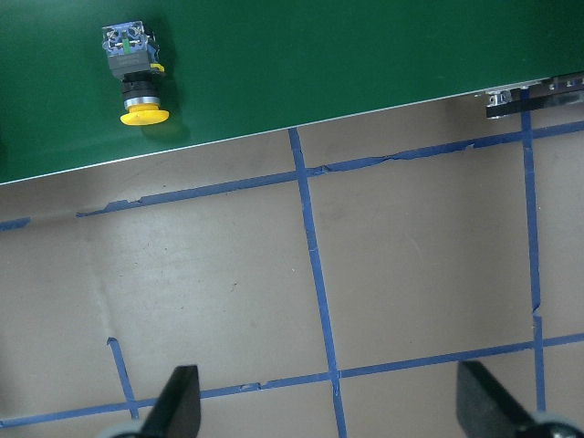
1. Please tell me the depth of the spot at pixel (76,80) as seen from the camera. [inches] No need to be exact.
14 inches
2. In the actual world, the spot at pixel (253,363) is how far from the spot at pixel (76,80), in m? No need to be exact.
0.35 metres
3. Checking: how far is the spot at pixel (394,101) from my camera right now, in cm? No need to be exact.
36 centimetres
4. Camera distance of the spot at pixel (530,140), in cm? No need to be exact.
44 centimetres
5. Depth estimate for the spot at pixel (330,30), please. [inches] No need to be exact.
14 inches
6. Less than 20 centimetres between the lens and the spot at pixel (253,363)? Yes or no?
no
